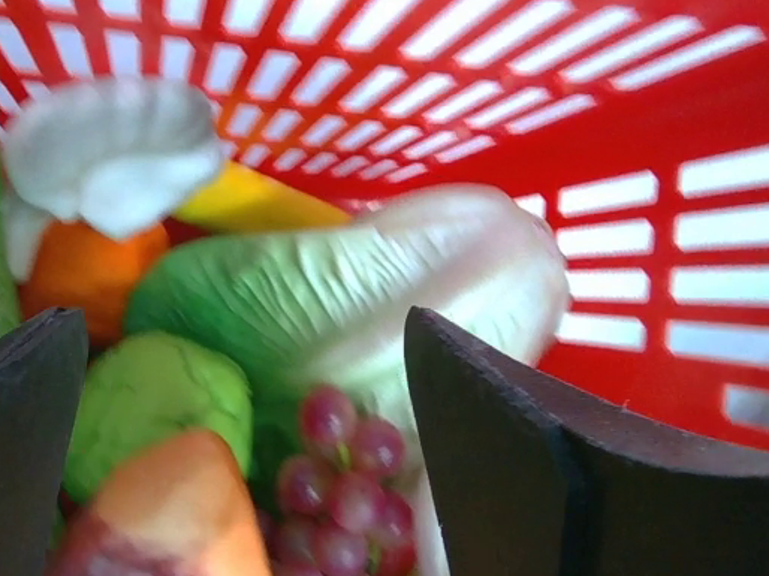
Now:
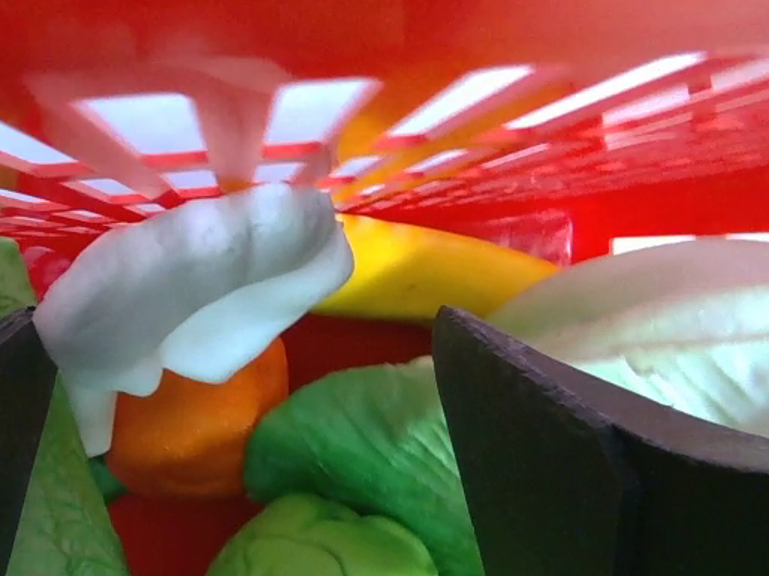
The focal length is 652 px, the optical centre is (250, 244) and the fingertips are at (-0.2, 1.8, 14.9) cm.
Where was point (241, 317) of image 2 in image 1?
[139, 185]
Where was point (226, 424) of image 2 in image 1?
[116, 275]
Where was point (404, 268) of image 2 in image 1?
[265, 203]
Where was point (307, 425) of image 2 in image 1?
[174, 277]
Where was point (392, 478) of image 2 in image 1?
[227, 318]
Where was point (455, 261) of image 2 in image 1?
[303, 205]
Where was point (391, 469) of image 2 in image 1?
[227, 310]
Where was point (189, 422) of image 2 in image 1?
[90, 268]
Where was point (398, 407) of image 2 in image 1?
[237, 260]
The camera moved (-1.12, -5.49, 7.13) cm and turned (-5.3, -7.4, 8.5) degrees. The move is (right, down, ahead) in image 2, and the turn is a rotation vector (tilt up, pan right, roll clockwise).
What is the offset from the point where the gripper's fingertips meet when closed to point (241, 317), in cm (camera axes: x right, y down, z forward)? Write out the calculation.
Match in image 1: (139, 185)
Lens distortion: small
With the camera's turn undone = (139, 185) rotated by (5.3, 7.4, -8.5) degrees = (211, 136)
Parallax in y = 136 − 317 = -181 px
Pixels from centre = 136 − 244 = -108 px
Depth = (focal length × move down − pixels from centre × move ahead) / parallax = (652 × (-5.49) − (-108) × 7.13) / (-181) = (-3579.48 − (-770.04)) / (-181) = -2809.44 / (-181) = 15.5 cm
Right of the camera = (x − centre x) × depth / focal length = (241 − 250) × 15.5 / 652 = -0.2 cm
Down from the camera = (y − centre y) × depth / focal length = (317 − 244) × 15.5 / 652 = 1.7 cm
Offset = (right, down, depth) − fingertips = (-0.2, 1.7, 15.5) − (-0.2, 1.8, 14.9) = (0.0, -0.1, 0.6) cm
Would closing now pinch that exact spot? yes
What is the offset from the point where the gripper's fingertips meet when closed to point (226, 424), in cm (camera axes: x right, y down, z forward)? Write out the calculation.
Match in image 1: (116, 275)
Lens distortion: small
With the camera's turn undone = (116, 275) rotated by (5.3, 7.4, -8.5) degrees = (203, 228)
Parallax in y = 228 − 424 = -196 px
Pixels from centre = 228 − 244 = -16 px
Depth = (focal length × move down − pixels from centre × move ahead) / parallax = (652 × (-5.49) − (-16) × 7.13) / (-196) = (-3579.48 − (-114.08)) / (-196) = -3465.4 / (-196) = 17.7 cm
Right of the camera = (x − centre x) × depth / focal length = (226 − 250) × 17.7 / 652 = -0.7 cm
Down from the camera = (y − centre y) × depth / focal length = (424 − 244) × 17.7 / 652 = 4.9 cm
Offset = (right, down, depth) − fingertips = (-0.7, 4.9, 17.7) − (-0.2, 1.8, 14.9) = (-0.5, 3.1, 2.8) cm
Would closing now pinch that exact spot? no
